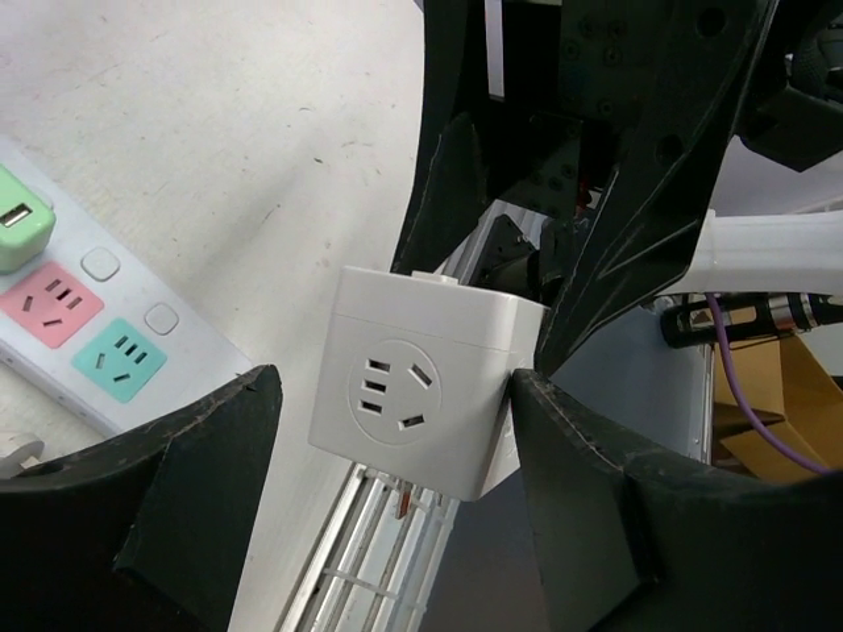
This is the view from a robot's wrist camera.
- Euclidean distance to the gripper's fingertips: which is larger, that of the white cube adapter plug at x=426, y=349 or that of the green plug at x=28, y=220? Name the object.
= green plug
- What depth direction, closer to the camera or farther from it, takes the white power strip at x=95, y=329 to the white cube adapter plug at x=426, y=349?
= closer
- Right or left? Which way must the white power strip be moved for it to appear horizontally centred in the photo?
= right
